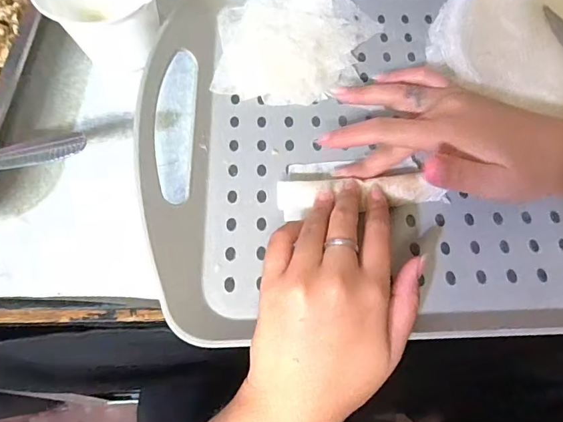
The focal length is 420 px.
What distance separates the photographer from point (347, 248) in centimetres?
23.2

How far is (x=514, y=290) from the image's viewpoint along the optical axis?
10.81 inches

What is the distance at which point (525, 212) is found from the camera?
0.295m

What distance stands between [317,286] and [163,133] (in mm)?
180

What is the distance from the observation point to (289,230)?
0.251m

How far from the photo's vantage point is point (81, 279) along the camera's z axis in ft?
0.944

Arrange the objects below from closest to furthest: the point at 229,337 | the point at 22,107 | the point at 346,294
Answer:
the point at 346,294, the point at 229,337, the point at 22,107

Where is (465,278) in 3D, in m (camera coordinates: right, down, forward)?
(0.124, 0.045, 0.279)

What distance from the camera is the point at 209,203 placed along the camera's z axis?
0.298 meters

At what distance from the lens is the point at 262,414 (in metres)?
0.221

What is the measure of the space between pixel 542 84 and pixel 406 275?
0.208 meters

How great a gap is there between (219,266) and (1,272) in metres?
0.143

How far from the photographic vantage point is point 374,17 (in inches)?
14.22

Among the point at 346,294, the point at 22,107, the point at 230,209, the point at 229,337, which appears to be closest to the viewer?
the point at 346,294

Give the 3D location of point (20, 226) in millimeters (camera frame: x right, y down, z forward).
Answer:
(-179, 10, 301)

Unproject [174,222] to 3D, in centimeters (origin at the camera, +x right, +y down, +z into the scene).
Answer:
(-6.9, 0.7, 27.7)

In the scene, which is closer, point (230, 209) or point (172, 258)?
point (172, 258)

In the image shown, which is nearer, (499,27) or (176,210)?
(176,210)

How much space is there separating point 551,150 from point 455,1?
18.4cm

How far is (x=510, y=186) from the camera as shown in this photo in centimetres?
23.8

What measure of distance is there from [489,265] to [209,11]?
0.300 m

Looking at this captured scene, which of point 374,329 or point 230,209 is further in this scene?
point 230,209

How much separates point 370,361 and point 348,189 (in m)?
0.112
